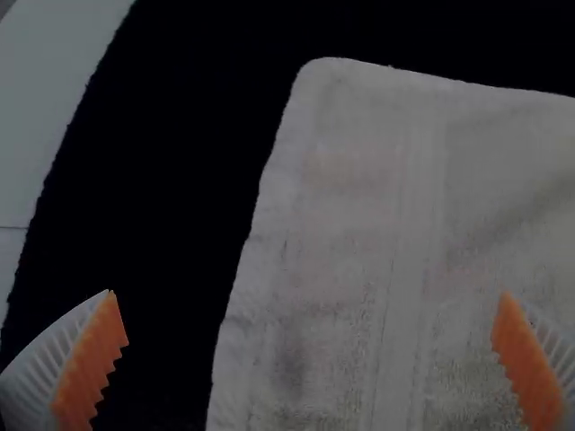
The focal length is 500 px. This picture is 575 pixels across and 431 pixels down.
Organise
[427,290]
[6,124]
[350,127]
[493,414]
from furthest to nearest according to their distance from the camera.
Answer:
[6,124] → [350,127] → [427,290] → [493,414]

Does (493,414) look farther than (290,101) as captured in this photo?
No

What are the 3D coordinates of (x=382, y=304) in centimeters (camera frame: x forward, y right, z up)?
(21.2, 3.0, -3.5)

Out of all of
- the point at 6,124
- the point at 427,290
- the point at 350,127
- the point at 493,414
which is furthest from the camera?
the point at 6,124

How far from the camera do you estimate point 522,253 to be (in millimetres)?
218

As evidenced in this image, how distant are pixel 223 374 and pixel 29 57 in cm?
33.9

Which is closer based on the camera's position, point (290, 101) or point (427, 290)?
point (427, 290)

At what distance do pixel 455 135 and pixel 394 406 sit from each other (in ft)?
0.479

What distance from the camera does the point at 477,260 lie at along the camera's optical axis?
21.8 cm

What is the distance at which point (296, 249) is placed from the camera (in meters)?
0.227

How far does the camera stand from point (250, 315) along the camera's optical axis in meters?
0.212

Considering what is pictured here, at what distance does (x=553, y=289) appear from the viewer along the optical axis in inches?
8.17

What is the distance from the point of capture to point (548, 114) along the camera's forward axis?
0.259 m

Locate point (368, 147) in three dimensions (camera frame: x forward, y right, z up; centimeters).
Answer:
(25.2, 2.8, 4.0)

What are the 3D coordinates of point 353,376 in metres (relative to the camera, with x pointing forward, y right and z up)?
(0.195, 0.016, -0.063)

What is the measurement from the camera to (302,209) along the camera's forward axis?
0.774ft

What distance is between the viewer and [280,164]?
248mm

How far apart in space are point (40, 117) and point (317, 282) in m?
0.245

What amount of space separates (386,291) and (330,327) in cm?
3.0

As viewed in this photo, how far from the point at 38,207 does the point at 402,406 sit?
0.743 feet

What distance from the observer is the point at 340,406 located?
18.9cm

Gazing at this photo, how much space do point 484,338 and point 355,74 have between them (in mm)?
164

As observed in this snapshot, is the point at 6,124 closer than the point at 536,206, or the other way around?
the point at 536,206
